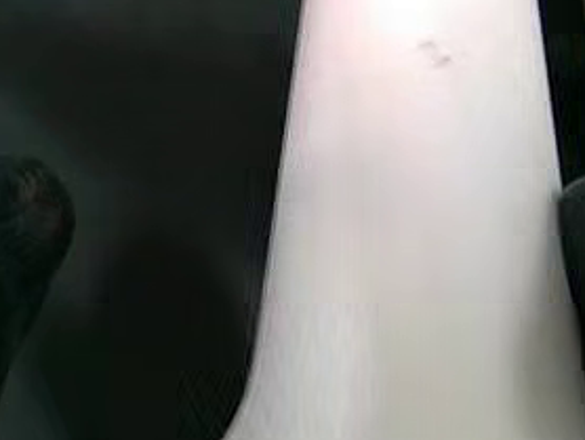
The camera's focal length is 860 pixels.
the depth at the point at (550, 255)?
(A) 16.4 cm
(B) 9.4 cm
(B)
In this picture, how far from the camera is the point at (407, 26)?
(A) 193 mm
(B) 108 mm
(B)
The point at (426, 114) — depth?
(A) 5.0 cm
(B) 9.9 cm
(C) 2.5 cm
(B)
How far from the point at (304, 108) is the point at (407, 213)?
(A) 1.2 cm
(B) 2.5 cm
(B)
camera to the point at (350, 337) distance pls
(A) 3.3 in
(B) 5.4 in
(A)
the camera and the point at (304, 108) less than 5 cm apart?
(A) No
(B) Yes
(A)
